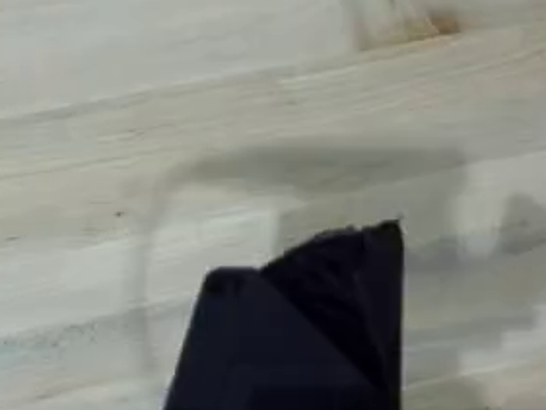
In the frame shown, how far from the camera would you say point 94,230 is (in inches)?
19.47

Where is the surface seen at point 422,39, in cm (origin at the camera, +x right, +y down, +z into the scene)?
(10.3, -11.4, 47.7)

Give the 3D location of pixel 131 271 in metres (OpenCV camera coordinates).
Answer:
(-0.091, 0.043, 0.493)

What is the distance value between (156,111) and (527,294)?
28.2 centimetres

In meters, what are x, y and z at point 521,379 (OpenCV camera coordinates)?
(0.173, 0.123, 0.475)

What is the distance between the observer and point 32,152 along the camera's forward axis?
49.6 centimetres

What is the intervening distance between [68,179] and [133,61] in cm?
8.8

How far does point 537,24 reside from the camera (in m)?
0.470

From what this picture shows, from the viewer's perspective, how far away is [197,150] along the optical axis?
1.604 feet

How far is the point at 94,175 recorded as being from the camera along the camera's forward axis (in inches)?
19.45

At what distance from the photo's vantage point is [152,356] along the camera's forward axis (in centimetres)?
49.3

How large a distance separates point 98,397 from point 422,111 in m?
0.287

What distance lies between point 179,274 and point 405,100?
19.2cm

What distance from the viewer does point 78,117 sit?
19.45 inches

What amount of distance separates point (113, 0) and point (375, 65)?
17.8 cm

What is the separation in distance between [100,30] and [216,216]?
144 millimetres

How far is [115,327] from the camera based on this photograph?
19.46 inches

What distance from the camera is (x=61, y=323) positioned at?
0.497 meters
